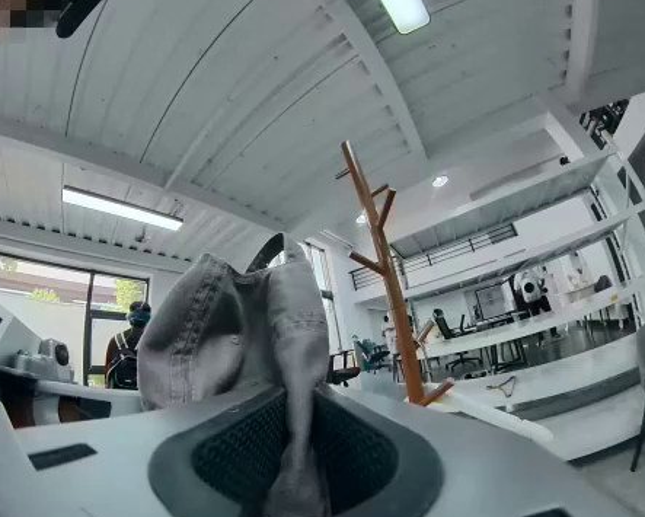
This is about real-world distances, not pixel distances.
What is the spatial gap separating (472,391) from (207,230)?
11.168ft

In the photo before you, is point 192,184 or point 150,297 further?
point 150,297

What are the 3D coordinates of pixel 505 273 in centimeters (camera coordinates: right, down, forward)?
(150.3, 9.2, 153.6)

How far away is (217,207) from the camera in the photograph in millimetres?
2212

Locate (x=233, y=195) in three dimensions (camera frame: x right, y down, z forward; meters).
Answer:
(-0.996, -0.725, 2.348)

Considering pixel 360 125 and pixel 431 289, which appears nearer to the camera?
pixel 431 289

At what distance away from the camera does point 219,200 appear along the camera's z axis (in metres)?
2.24

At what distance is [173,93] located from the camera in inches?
46.36

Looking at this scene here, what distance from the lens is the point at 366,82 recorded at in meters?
1.44

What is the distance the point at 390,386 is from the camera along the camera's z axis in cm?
346.9

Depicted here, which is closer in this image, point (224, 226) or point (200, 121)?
point (200, 121)

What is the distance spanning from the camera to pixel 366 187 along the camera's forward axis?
1.872 ft

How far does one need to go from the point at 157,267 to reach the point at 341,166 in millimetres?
3211

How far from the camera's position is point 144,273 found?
3.02m

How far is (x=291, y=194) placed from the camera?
2527mm

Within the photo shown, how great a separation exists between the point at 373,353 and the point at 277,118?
4877 millimetres

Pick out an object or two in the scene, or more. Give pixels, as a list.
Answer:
- denim jacket (251, 321)

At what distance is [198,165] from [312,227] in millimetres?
1549
